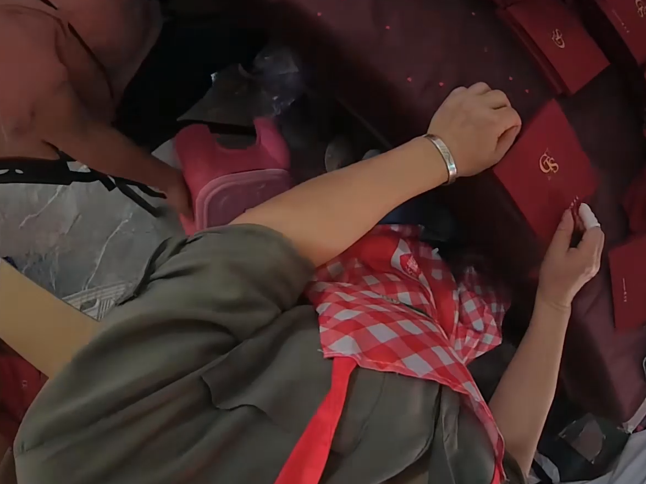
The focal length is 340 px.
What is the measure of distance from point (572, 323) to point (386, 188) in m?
0.349

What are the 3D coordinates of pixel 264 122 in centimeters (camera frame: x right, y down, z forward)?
(-12.7, -26.5, 70.8)

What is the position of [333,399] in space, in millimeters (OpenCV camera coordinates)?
(6, 81, 160)

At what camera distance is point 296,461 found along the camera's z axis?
13.2 centimetres

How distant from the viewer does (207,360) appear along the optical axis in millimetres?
154

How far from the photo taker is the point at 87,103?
438mm

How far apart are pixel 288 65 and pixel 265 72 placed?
7.5cm

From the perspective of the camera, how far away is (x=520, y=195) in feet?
1.098

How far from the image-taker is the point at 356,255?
39.6 centimetres

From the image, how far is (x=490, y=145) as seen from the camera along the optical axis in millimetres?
306

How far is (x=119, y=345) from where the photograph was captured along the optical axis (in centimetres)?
13.1

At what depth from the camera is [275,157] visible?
27.20 inches

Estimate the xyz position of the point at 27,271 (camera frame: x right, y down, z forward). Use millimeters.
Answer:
(-1439, 124, 1173)

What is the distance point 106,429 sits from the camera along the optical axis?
0.105 metres

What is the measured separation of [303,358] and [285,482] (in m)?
0.076
